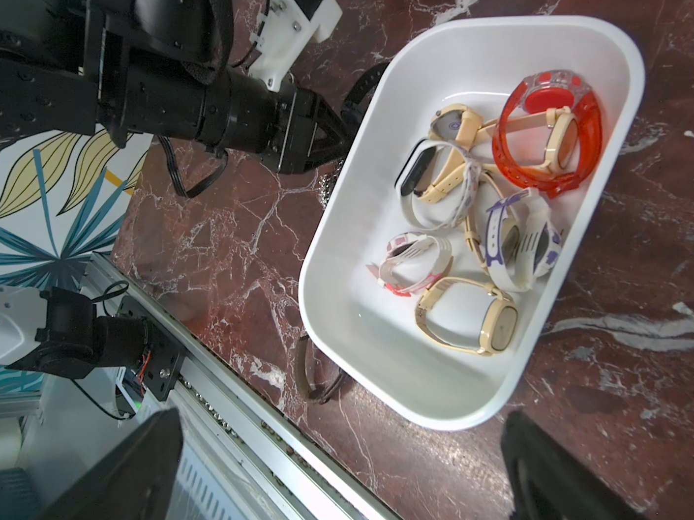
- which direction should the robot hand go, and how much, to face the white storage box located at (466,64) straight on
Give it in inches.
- Aligning the claw with the white storage box located at (466,64) in the gripper's own frame takes 4.0 inches right and 3.4 inches up.
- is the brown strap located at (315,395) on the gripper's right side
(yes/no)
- no
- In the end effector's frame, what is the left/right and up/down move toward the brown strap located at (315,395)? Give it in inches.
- The alignment correction needed for the brown strap located at (315,395) in the gripper's own frame is 0.8 inches left and 6.6 inches down.
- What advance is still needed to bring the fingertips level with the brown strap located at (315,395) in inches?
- In the pointing direction, the distance still to close between the jaws and the brown strap located at (315,395) is 5.9 inches.
